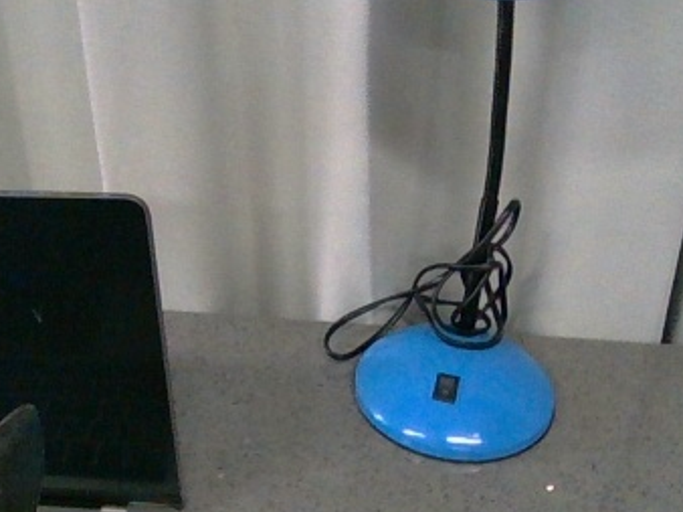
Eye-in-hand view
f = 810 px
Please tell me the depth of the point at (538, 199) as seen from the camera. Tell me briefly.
The distance between the lens and the point at (538, 199) is 587 mm.
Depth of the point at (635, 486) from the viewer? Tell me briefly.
The point at (635, 486) appears at a camera distance of 507 mm.
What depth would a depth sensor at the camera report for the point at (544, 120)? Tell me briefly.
In camera coordinates, the point at (544, 120) has a depth of 556 mm.
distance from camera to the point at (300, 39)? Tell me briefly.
Seen from the camera, the point at (300, 39) lies at a depth of 553 mm.
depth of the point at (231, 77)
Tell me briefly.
The range from the camera to the point at (231, 77) is 573 mm.
